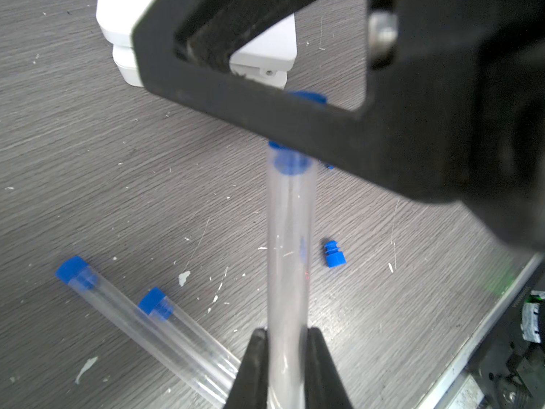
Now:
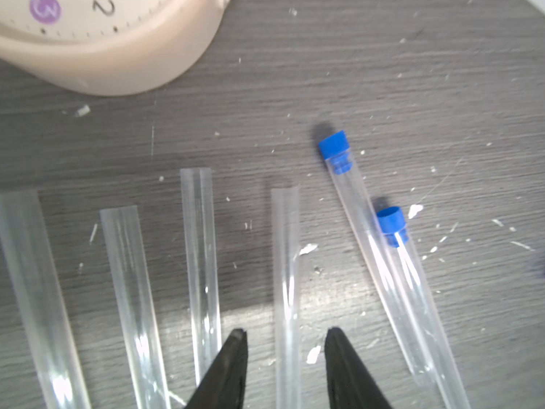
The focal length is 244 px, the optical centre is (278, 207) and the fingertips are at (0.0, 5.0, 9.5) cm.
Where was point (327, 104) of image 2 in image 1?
[66, 238]
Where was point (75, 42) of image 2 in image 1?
out of view
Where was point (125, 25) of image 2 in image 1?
out of view
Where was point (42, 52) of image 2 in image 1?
out of view
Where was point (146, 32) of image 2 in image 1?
out of view
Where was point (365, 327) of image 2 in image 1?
[177, 401]
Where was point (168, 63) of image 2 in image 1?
out of view
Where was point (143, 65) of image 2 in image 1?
out of view
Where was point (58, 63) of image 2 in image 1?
out of view
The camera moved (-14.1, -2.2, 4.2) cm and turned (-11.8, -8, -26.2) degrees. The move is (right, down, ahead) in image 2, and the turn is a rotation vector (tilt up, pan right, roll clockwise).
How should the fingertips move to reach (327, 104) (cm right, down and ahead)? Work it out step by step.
Match in image 1: (66, 238)
Lens distortion: small
With the camera's turn undone = (66, 238) rotated by (11.8, 8, 26.2) degrees = (131, 106)
Shift in x = 131 - 327 = -196 px
Pixels from centre = 131 - 278 = -147 px
Depth = (focal length * move right - pixels from centre * move ahead) / shift = (244 * (-14.1) - (-147) * 4.2) / (-196) = (-3440.4 - (-617.4)) / (-196) = -2823 / (-196) = 14.4 cm
Right of the camera: about 2.9 cm
Down from the camera: about -5.7 cm
From the fingertips = (right, down, depth) - fingertips = (2.9, -5.7, 14.4) - (0.0, 5.0, 9.5) = (2.9, -10.7, 4.9) cm
Is that point where the fingertips would close? no
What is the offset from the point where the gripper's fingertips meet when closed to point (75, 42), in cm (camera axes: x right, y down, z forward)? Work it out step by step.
Match in image 1: out of view, so can't triangulate
Depth: about 9.4 cm
Right of the camera: about -7.9 cm
Down from the camera: about -6.0 cm
From the fingertips = (right, down, depth) - fingertips = (-7.9, -6.0, 9.4) - (0.0, 5.0, 9.5) = (-7.9, -11.0, -0.1) cm
Is that point where the fingertips would close? no
